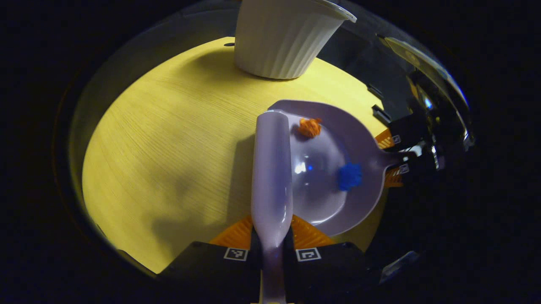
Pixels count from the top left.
distance camera to the pale lilac broom at (x=271, y=169) - 11.4 centimetres.
distance camera to pixel (x=227, y=86) - 20.5 centimetres.
estimated depth of pixel (x=239, y=128) - 18.4 centimetres.
pixel (x=162, y=128) camera range - 15.7 centimetres.
pixel (x=312, y=147) z-depth - 18.7 centimetres.
